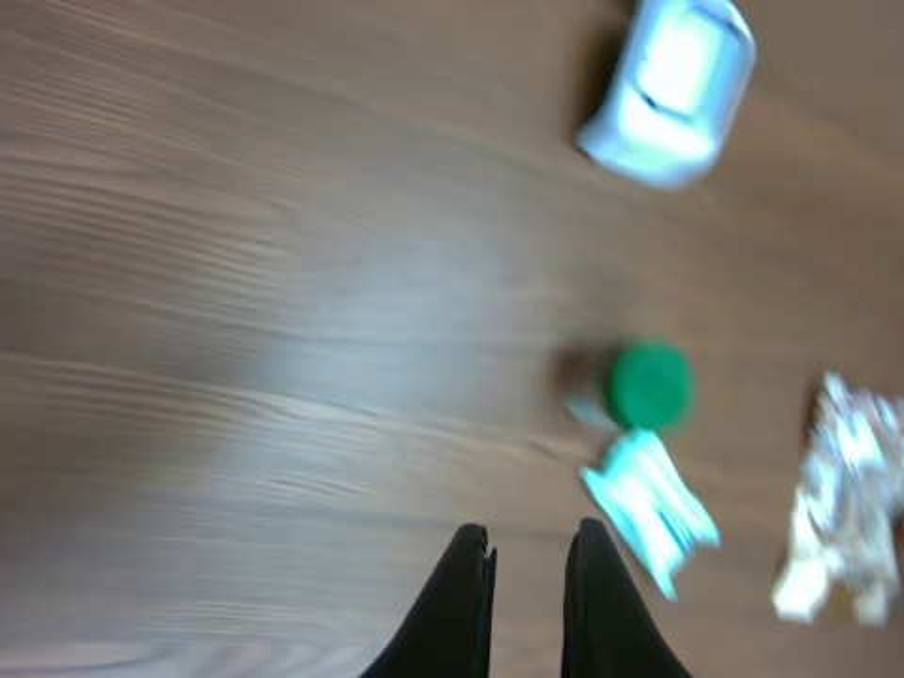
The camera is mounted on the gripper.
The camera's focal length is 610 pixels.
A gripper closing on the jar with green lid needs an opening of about 6 cm.
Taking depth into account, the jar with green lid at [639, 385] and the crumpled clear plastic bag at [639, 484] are 13 cm apart.
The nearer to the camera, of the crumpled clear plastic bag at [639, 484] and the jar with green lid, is the jar with green lid.
